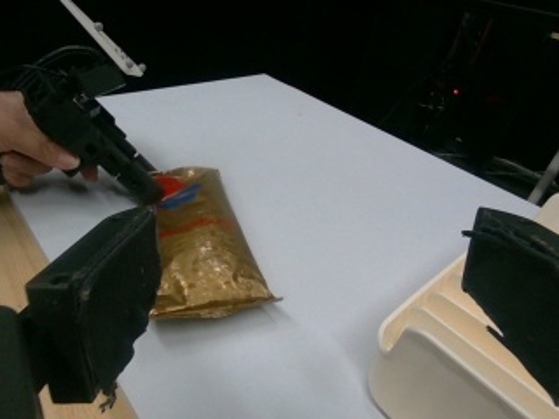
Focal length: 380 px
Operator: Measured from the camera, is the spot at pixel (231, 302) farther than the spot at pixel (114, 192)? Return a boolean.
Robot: False
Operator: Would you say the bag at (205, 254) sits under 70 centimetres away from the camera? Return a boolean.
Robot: True
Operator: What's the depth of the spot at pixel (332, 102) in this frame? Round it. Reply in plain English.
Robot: The depth of the spot at pixel (332, 102) is 167 centimetres.
